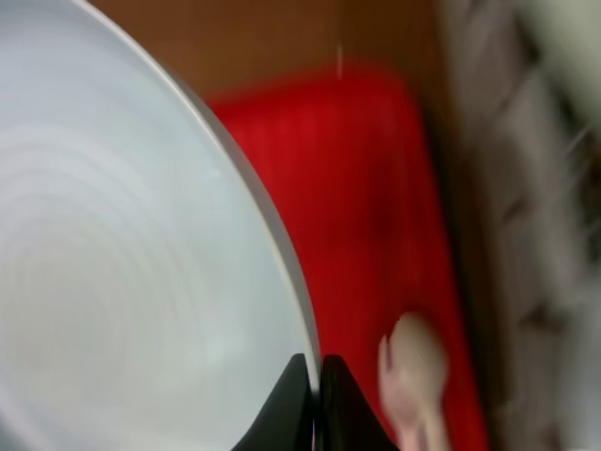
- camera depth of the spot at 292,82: 10.4 in
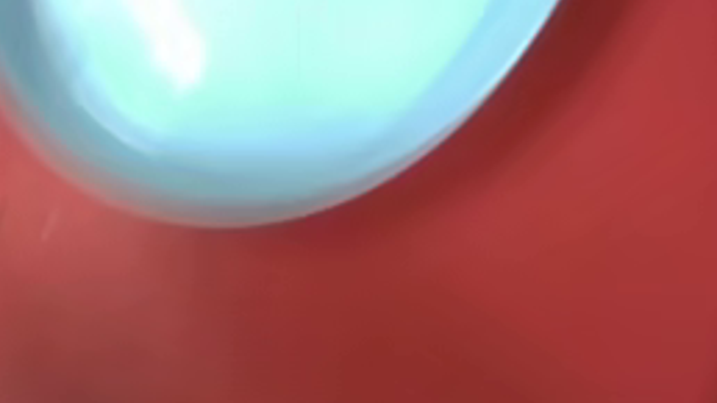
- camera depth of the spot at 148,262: 10.7 in
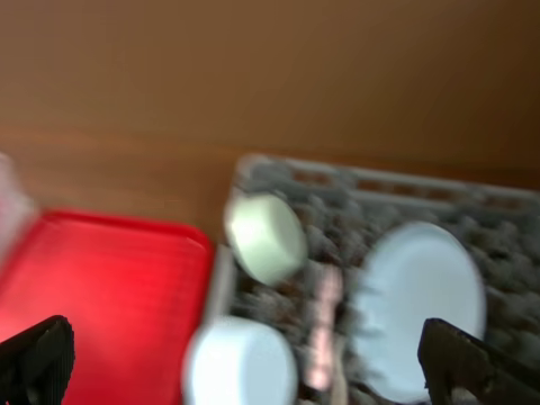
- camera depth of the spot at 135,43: 22.1 in
